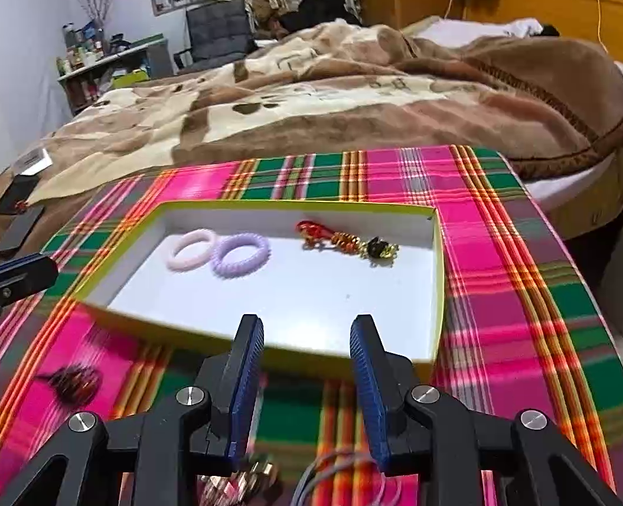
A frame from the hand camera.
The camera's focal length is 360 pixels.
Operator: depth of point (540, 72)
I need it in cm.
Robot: 66.8cm
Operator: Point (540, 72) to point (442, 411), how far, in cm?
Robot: 91.7cm
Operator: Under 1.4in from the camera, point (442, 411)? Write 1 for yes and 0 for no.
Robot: 0
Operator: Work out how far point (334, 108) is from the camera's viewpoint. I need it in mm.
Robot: 771mm
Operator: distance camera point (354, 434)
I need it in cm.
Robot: 18.8cm
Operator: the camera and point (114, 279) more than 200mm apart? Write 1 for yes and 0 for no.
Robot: 1
